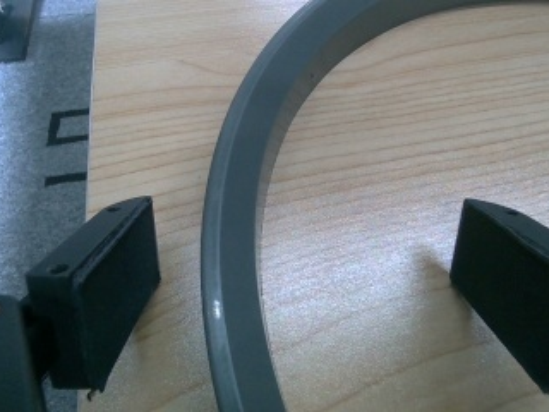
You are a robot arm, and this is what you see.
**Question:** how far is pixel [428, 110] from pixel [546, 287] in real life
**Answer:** approx 8.2 cm

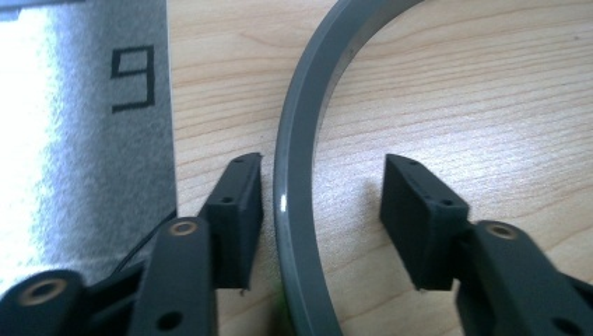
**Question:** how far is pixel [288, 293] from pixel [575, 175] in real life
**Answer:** approx 12.0 cm

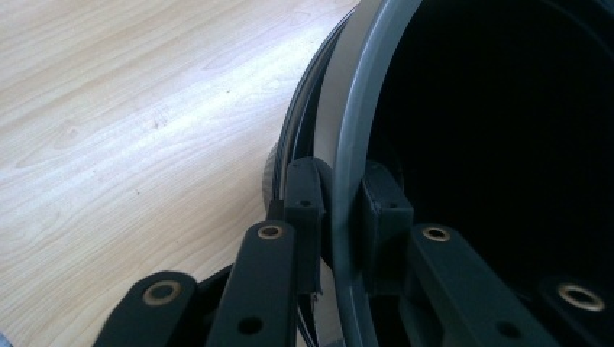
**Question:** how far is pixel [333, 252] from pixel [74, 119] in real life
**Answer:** approx 36.7 cm

